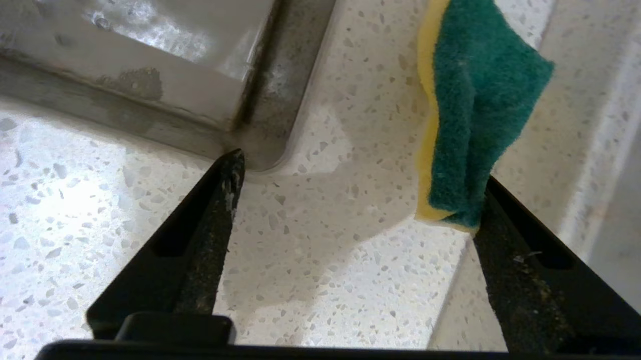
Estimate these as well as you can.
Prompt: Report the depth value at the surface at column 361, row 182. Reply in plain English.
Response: Looks like 14.6 cm.

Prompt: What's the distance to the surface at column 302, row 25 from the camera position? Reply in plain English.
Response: About 13.7 cm.

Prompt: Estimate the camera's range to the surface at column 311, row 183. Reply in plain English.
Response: Estimated at 14.0 cm.

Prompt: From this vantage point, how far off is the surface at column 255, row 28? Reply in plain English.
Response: That's 13.3 cm.

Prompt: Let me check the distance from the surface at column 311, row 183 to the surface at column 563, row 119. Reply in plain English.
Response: Roughly 11.9 cm.

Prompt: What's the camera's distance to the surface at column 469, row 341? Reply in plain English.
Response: Estimated at 15.1 cm.

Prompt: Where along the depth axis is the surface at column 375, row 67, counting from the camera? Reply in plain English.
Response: 14.1 cm, roughly.

